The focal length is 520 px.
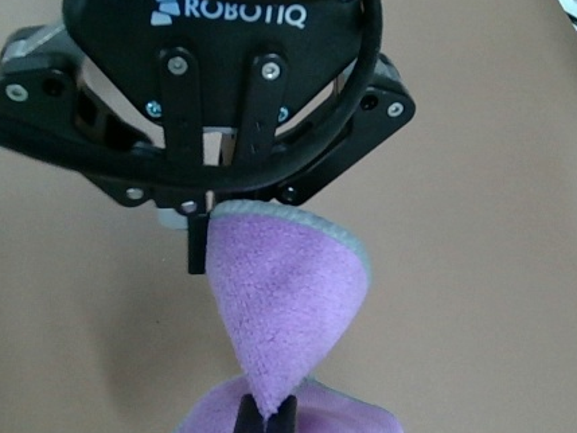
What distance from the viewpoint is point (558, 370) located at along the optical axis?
0.455 m

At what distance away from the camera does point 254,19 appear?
120 mm

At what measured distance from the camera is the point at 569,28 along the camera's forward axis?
0.570 metres

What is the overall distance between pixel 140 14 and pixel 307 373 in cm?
10.7

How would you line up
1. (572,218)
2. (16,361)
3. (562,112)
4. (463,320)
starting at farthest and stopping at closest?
(562,112), (572,218), (463,320), (16,361)

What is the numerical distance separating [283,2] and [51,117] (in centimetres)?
7.2

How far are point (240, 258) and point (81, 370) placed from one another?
32.2cm

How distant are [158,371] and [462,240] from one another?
0.973ft

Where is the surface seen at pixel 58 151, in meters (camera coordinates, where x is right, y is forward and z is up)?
(-0.057, 0.130, 0.016)

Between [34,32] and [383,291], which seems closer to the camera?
[34,32]

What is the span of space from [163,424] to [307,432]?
11.80 inches

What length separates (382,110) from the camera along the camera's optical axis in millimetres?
158

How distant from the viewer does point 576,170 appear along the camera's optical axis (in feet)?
1.696

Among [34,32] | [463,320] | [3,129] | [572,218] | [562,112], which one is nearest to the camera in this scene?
[3,129]

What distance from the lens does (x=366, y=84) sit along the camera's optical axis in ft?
0.468

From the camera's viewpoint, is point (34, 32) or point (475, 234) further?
point (475, 234)

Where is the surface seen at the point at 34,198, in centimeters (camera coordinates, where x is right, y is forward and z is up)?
(-22.4, 46.4, 1.6)

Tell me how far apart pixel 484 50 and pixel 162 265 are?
0.400 meters

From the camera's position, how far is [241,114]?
0.140 meters

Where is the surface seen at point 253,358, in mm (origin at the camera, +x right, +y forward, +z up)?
(-10, 152, -42)

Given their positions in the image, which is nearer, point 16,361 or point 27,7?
point 16,361

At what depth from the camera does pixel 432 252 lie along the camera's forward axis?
18.89 inches

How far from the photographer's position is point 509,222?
1.623 feet
